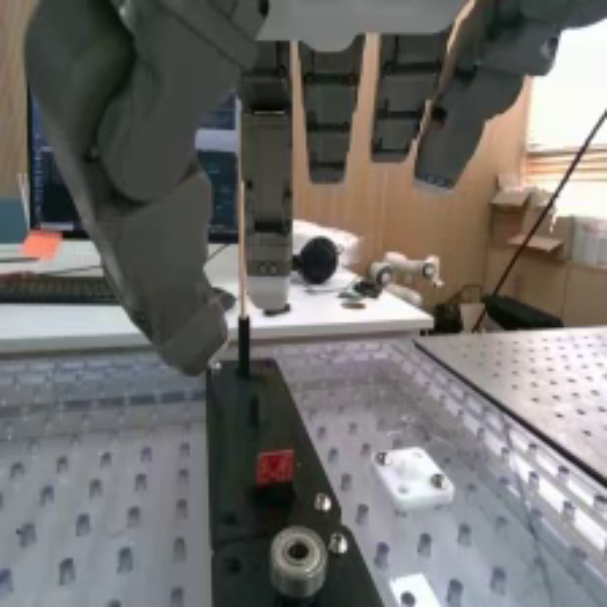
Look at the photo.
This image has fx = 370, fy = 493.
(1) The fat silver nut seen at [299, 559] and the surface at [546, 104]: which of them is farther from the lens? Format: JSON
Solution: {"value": "surface at [546, 104]"}
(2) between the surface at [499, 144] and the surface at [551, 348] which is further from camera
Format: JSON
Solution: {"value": "surface at [499, 144]"}
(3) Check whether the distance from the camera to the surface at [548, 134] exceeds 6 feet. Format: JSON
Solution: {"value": true}
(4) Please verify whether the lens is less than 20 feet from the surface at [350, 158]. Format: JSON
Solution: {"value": true}
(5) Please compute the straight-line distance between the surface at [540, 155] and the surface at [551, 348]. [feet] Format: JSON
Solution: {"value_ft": 10.2}
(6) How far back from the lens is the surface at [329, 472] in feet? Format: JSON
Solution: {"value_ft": 0.8}
